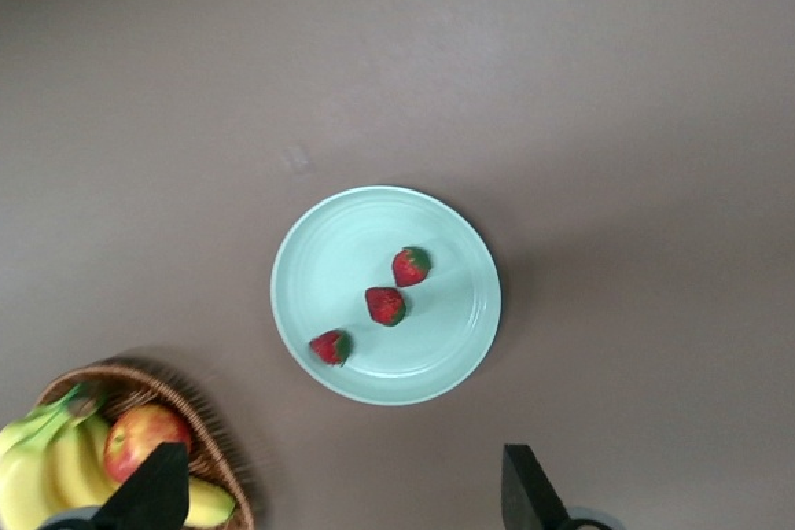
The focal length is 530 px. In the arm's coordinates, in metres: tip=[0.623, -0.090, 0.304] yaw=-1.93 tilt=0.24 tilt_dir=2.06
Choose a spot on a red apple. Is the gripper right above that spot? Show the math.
Red apple: pixel (143, 438)
Where the gripper would land: (425, 231)
Error right in the image ≈ -0.251 m
Error up in the image ≈ -0.181 m
Image right, in the arm's axes = (cos(yaw), sin(yaw)) = (cos(-1.93), sin(-1.93)) = (-0.352, -0.936)
Image up, in the arm's axes = (-sin(yaw), cos(yaw)) = (0.936, -0.352)
Move = error right × image right + error up × image up = -0.251 × (-0.352, -0.936) + (-0.181) × (0.936, -0.352) = (-0.081, 0.299) m
Target = tip + move = (0.623, -0.090) + (-0.081, 0.299) = (0.542, 0.209) m
Length of the move = √((-0.081)² + 0.299²) = 0.310 m
Lined up (within 0.02 m)? 0.310 ≥ 0.02, so no
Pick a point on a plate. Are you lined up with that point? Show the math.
Plate: pixel (328, 269)
Where the gripper would land: (425, 231)
Error right in the image ≈ -0.088 m
Error up in the image ≈ -0.037 m
Image right, in the arm's axes = (cos(yaw), sin(yaw)) = (cos(-1.93), sin(-1.93)) = (-0.352, -0.936)
Image up, in the arm's axes = (-sin(yaw), cos(yaw)) = (0.936, -0.352)
Move = error right × image right + error up × image up = -0.088 × (-0.352, -0.936) + (-0.037) × (0.936, -0.352) = (-0.004, 0.095) m
Target = tip + move = (0.623, -0.090) + (-0.004, 0.095) = (0.619, 0.005) m
Length of the move = √((-0.004)² + 0.095²) = 0.095 m
Lined up (within 0.02 m)? 0.095 ≥ 0.02, so no
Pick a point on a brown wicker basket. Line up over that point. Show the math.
Brown wicker basket: pixel (219, 462)
Where the gripper would land: (425, 231)
Error right in the image ≈ -0.197 m
Error up in the image ≈ -0.224 m
Image right, in the arm's axes = (cos(yaw), sin(yaw)) = (cos(-1.93), sin(-1.93)) = (-0.352, -0.936)
Image up, in the arm's axes = (-sin(yaw), cos(yaw)) = (0.936, -0.352)
Move = error right × image right + error up × image up = -0.197 × (-0.352, -0.936) + (-0.224) × (0.936, -0.352) = (-0.140, 0.263) m
Target = tip + move = (0.623, -0.090) + (-0.140, 0.263) = (0.483, 0.173) m
Length of the move = √((-0.140)² + 0.263²) = 0.298 m
Already lined up (within 0.02 m)? 0.298 ≥ 0.02, so no
